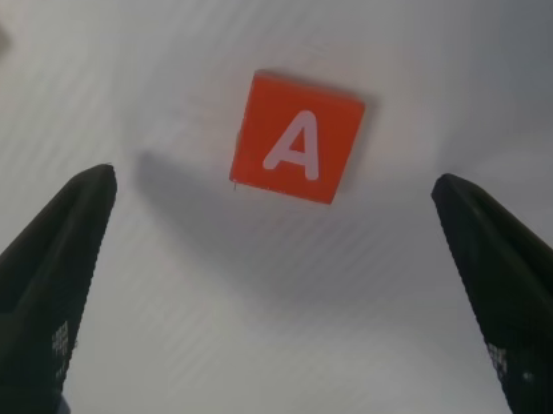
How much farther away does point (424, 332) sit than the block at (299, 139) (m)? 0.046
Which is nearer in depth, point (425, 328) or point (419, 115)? point (419, 115)
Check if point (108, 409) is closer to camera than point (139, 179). nope
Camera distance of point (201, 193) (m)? 0.138
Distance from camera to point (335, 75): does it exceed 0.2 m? nope
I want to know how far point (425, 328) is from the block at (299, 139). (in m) 0.090
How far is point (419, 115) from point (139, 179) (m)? 0.088
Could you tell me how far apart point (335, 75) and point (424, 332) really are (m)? 0.098
